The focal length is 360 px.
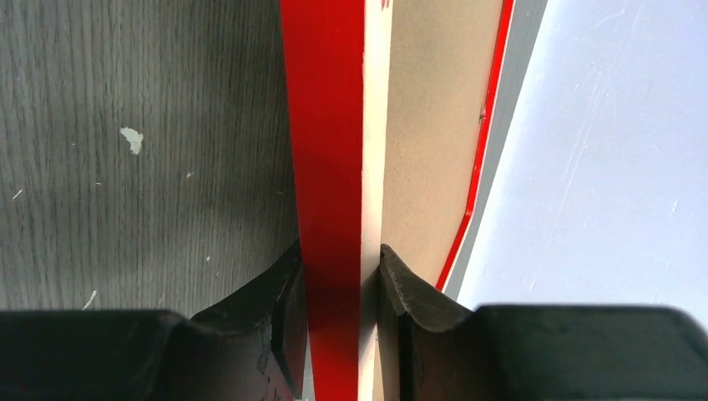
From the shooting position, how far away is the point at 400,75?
22.2 cm

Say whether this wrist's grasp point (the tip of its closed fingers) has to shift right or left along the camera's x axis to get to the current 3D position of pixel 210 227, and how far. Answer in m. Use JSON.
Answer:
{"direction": "left", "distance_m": 0.063}

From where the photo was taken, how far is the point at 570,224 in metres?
0.523

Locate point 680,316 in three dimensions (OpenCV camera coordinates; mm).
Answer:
(33, 11, 35)

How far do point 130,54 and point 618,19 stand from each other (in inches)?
22.61

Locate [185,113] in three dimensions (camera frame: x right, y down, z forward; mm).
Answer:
(-66, -37, 145)

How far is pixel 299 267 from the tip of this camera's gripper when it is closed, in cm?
4.1

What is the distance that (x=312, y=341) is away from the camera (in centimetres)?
12.2

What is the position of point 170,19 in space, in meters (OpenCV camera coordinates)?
(-0.065, -0.067, 0.129)

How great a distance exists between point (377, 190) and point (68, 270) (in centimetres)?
11.6

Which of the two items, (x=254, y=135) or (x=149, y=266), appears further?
(x=254, y=135)

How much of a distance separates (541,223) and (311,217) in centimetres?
53.7

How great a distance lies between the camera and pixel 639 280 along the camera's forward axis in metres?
0.483

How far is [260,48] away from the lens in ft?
0.532

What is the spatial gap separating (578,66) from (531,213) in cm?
21.5

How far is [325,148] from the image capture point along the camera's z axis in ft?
0.298

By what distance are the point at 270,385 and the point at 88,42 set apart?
11.9cm

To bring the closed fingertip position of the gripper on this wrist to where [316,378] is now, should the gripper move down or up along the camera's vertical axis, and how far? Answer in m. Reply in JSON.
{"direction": "down", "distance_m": 0.045}

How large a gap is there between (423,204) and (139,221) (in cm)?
22.5

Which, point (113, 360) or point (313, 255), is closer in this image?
point (113, 360)

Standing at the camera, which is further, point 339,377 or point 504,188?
point 504,188

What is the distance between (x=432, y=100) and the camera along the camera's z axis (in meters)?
0.272

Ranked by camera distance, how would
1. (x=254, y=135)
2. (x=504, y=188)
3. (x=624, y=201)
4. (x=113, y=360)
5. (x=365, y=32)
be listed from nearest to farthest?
(x=113, y=360) < (x=365, y=32) < (x=254, y=135) < (x=624, y=201) < (x=504, y=188)

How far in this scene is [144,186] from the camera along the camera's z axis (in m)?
0.141

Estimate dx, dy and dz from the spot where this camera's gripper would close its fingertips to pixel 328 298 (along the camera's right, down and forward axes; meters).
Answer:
(-0.004, 0.011, -0.036)

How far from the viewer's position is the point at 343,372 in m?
0.126

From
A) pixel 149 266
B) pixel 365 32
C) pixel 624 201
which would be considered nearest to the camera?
pixel 365 32
